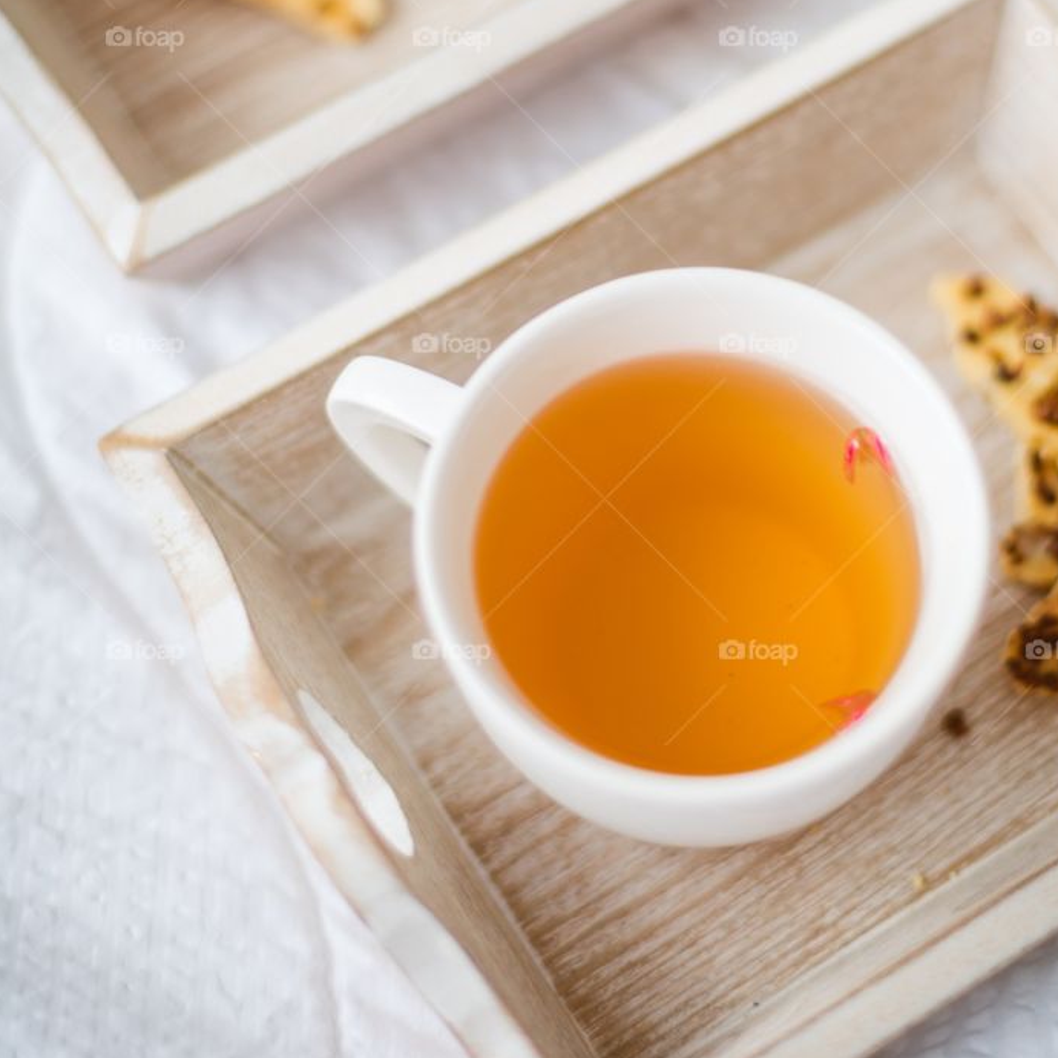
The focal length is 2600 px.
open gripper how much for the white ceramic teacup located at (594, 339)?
about 9.1 cm
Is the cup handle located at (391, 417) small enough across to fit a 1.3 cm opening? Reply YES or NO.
NO
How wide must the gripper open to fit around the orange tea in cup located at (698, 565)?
about 7.9 cm
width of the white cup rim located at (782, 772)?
about 8.9 cm
